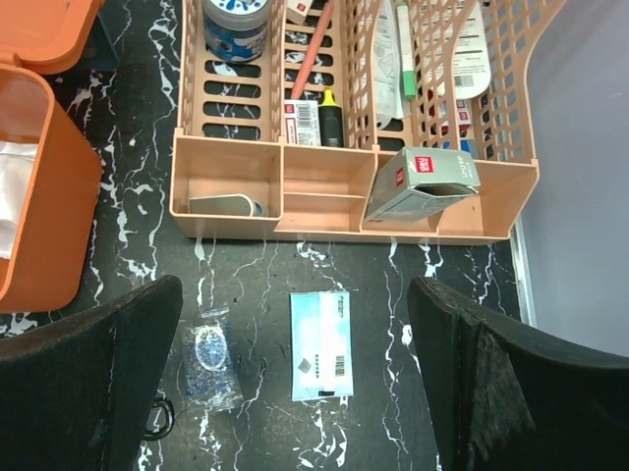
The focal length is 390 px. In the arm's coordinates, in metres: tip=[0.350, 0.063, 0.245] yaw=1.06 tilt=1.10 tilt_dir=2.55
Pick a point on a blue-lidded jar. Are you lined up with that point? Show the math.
Blue-lidded jar: pixel (237, 24)
Spot straight below the gripper: (260, 306)
Offset right in the picture: about -0.032 m
Offset up in the picture: about 0.249 m
Picture right, in the arm's axes = (cos(yaw), sin(yaw)) = (cos(1.06), sin(1.06)) = (0.489, 0.872)
Picture up, in the arm's axes = (-sin(yaw), cos(yaw)) = (-0.872, 0.489)
Move = offset right * picture right + offset up * picture up = -0.032 * (0.489, 0.872) + 0.249 * (-0.872, 0.489) = (-0.233, 0.094) m
New position = tip + move = (0.350, 0.063) + (-0.233, 0.094) = (0.117, 0.157) m
Distance to move = sqrt((-0.233)^2 + 0.094^2) = 0.251 m
Lined up (within 0.02 m)? 0.251 >= 0.02, so no
